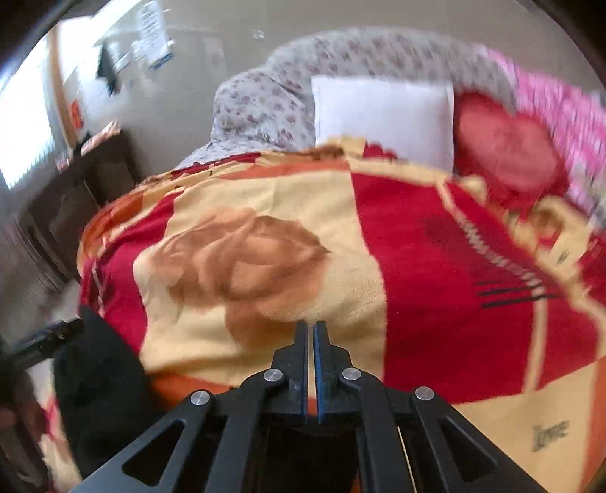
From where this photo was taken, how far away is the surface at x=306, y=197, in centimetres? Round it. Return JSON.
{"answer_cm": 27}

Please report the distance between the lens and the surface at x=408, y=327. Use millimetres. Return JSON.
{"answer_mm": 139}

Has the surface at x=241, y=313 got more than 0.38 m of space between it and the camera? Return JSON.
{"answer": false}

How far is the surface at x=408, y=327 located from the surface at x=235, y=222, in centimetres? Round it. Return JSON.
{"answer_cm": 21}

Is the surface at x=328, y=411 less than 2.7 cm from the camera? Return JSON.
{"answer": false}

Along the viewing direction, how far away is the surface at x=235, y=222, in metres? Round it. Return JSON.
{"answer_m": 0.26}

